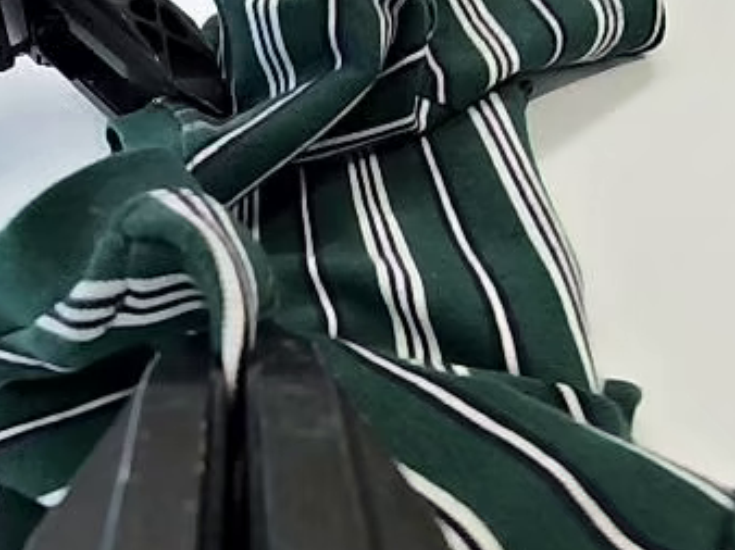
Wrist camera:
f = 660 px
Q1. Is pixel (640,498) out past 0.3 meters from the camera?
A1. No

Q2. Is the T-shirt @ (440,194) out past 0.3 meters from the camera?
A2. No

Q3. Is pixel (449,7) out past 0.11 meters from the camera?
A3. Yes

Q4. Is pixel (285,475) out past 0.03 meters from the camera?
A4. Yes

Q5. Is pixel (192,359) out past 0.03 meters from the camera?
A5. Yes

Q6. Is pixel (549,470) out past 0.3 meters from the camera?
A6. No

